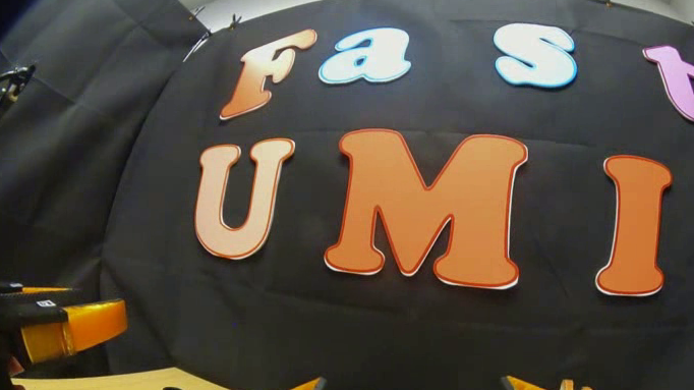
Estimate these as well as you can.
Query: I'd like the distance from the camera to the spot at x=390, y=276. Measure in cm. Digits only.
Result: 50.5
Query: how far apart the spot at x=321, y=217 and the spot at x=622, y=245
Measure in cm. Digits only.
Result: 51.7
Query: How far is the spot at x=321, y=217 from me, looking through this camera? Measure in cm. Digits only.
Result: 58.3
